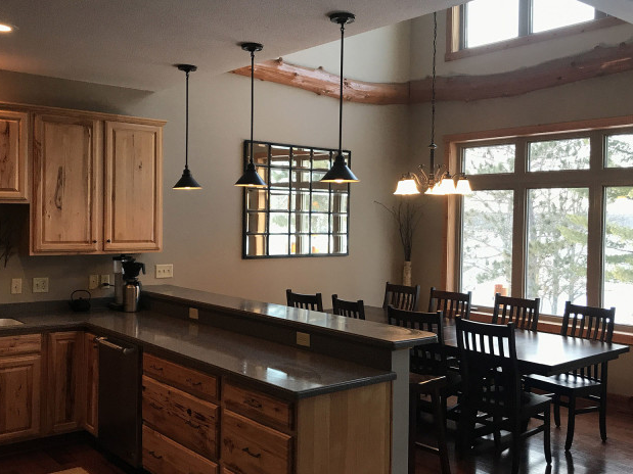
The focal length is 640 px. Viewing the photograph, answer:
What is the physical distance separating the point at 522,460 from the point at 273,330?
195 centimetres

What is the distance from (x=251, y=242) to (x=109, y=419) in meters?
2.22

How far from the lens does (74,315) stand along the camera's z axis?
4.52 metres

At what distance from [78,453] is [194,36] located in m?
2.74

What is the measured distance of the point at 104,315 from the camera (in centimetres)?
451

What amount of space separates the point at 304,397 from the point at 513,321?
3074 millimetres

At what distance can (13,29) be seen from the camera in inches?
133

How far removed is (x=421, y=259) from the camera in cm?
698

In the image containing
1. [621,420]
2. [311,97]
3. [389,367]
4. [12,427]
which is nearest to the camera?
[389,367]

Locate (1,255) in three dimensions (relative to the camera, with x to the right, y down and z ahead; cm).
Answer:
(-220, 13, 442)

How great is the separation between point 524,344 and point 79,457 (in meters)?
2.99

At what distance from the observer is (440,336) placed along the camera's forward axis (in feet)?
13.7

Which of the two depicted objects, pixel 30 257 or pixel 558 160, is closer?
pixel 30 257

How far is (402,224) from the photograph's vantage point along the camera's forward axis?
275 inches

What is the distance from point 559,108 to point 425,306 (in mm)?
2447

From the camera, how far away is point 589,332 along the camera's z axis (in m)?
4.80

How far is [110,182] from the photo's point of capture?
458 cm

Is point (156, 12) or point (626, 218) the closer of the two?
point (156, 12)

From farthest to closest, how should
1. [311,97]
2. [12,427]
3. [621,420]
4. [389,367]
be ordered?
[311,97] → [621,420] → [12,427] → [389,367]

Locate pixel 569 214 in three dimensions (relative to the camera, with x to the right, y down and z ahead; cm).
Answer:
(228, -21, 587)

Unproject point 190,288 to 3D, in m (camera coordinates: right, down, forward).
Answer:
(-1.03, 0.42, 5.20)

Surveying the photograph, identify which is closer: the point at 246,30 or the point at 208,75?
the point at 246,30

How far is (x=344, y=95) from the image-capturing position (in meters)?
6.29
